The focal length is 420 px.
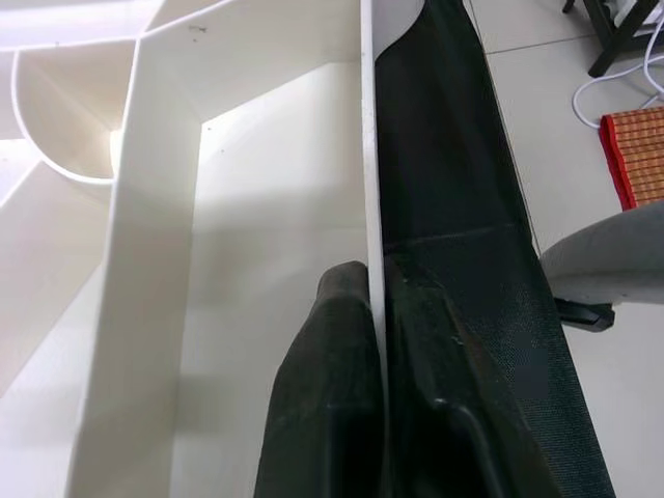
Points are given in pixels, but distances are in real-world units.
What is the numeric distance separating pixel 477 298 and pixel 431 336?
71 millimetres

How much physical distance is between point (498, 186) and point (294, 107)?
0.079 m

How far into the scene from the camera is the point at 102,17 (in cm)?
15.6

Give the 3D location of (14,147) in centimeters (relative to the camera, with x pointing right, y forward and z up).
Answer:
(-12.7, 16.5, 3.9)

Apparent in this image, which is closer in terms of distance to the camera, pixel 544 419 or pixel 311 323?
pixel 311 323

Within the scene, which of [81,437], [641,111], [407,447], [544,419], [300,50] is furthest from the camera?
[641,111]

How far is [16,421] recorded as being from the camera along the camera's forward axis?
13.6 centimetres

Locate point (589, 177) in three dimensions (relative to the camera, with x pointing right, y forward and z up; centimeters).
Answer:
(51.1, 84.6, 13.9)

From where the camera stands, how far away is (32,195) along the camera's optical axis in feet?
0.451

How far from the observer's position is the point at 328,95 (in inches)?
6.22

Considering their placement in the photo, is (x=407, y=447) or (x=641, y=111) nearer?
(x=407, y=447)

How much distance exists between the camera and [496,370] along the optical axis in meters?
0.062

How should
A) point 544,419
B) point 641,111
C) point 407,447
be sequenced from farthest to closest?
point 641,111, point 544,419, point 407,447

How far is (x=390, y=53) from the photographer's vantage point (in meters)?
0.153

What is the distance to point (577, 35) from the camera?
91.1 centimetres

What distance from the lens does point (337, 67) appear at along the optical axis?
0.160 m

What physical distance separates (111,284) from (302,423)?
0.072 m

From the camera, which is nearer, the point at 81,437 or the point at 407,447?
the point at 407,447

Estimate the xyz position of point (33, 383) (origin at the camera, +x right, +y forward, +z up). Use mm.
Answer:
(-101, 140, -46)

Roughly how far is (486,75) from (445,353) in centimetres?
12.8

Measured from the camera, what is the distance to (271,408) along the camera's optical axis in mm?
62

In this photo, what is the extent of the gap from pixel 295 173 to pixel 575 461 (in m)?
0.120

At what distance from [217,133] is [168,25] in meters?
0.039
